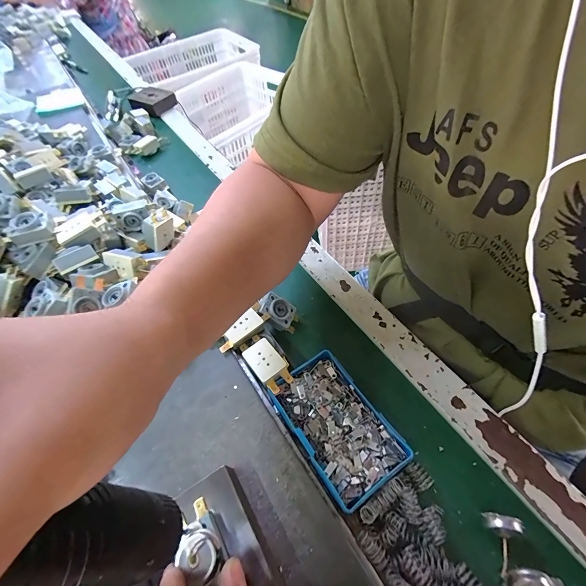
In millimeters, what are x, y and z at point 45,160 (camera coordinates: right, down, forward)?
(-361, -193, 453)

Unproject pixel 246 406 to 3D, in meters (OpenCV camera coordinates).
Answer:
(-0.041, 0.099, 0.273)

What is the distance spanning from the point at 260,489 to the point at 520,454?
21.7 centimetres

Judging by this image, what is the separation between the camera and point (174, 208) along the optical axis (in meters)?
0.427

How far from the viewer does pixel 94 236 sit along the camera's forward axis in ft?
1.101

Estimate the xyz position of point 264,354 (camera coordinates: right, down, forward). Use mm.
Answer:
(-27, 58, 293)

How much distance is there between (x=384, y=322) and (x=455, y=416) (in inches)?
4.34

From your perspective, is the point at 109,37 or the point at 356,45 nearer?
the point at 356,45

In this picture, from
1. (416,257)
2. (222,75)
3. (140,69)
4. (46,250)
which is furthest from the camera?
(140,69)

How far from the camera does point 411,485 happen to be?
0.817 feet

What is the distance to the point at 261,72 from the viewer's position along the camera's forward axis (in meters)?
1.145

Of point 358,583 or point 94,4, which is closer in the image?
point 358,583

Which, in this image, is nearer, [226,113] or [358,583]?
[358,583]

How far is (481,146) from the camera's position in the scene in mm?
196

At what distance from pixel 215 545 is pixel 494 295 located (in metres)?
0.268

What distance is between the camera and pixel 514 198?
20.1 centimetres

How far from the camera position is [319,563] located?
0.210m

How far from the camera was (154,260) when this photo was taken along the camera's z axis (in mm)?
339

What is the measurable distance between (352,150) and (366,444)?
24.3 cm

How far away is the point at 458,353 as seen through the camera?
31.5 cm

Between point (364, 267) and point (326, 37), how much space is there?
1.076 m

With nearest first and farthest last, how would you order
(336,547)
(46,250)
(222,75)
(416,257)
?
(336,547) → (416,257) → (46,250) → (222,75)
